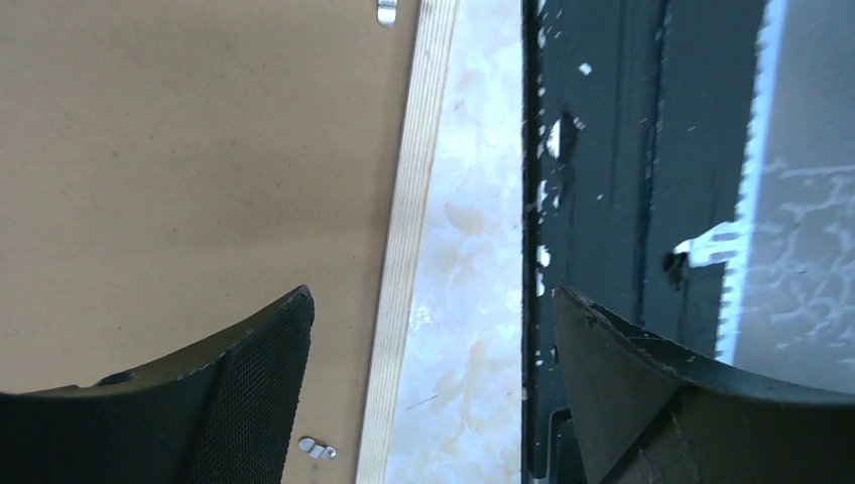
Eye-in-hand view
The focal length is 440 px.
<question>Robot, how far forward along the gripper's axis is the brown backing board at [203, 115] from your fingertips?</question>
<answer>Around 0.074 metres.</answer>
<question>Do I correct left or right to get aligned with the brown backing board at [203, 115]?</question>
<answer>Left.</answer>
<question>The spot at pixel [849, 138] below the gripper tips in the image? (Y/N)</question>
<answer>N.</answer>
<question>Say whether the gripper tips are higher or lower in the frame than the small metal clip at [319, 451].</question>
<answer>Higher.</answer>
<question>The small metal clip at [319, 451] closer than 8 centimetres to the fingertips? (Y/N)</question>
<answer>N.</answer>
